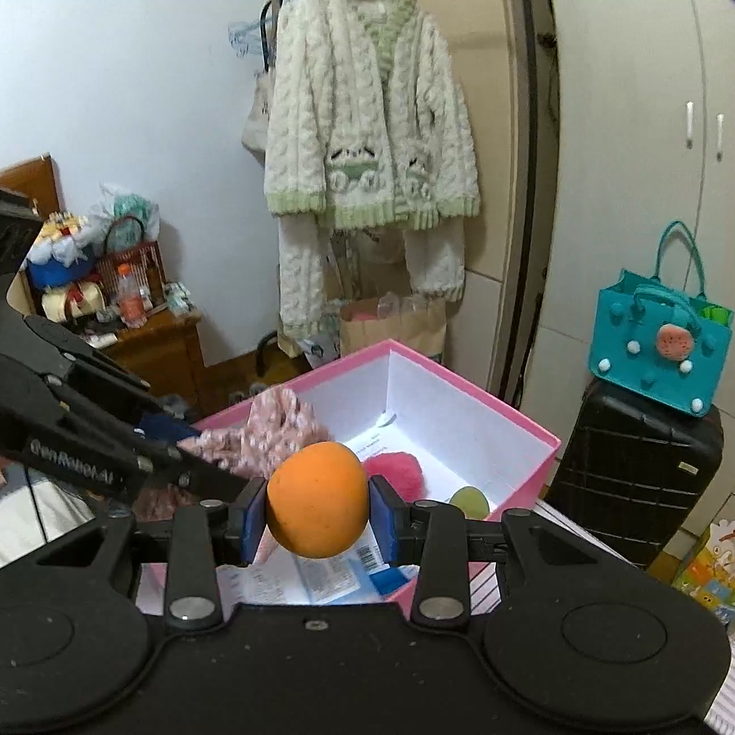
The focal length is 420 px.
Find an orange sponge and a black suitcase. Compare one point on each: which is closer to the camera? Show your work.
Orange sponge: at (319, 501), depth: about 12.9 cm
Black suitcase: at (633, 470), depth: about 68.0 cm
Depths: 12.9 < 68.0
Closer: orange sponge
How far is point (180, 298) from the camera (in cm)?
120.1
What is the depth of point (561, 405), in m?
1.014
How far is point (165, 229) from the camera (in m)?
1.324
